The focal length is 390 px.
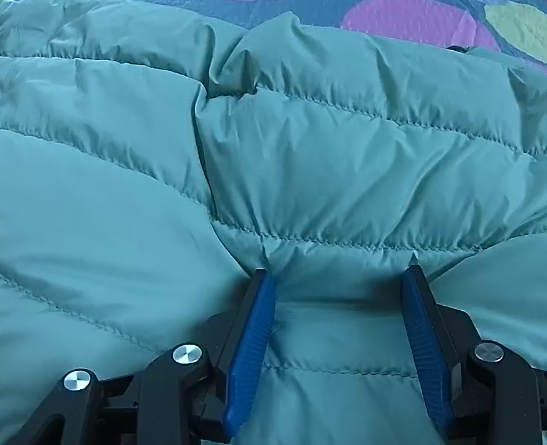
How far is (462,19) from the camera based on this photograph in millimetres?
230

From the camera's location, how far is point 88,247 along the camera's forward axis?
103 mm

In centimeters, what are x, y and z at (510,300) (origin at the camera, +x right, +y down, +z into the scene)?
(6.9, 2.5, 9.8)

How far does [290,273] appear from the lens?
120mm

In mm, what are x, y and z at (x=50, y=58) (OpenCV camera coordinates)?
(-106, -70, 143)

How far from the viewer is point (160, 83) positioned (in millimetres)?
134

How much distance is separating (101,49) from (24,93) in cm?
4.1

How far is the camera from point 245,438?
8.8 cm

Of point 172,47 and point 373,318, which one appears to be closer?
point 373,318

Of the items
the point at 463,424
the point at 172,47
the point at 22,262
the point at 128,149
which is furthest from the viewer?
the point at 172,47

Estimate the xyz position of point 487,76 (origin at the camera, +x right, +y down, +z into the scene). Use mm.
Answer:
(91, -62, 139)

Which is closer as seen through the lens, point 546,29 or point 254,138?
point 254,138

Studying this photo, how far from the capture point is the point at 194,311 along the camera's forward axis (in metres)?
0.11

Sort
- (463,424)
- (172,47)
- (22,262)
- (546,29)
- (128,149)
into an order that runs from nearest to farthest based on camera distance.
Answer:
1. (463,424)
2. (22,262)
3. (128,149)
4. (172,47)
5. (546,29)

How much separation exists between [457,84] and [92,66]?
0.15m

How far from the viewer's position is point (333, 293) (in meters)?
0.12

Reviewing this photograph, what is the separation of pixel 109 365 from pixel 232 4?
24.9 cm

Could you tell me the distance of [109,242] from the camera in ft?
0.34

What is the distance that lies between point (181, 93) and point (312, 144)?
0.05 metres

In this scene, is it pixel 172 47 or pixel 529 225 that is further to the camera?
pixel 172 47

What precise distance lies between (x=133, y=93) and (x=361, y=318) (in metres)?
0.11

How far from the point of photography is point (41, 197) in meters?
0.10

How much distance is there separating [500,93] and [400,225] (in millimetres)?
80
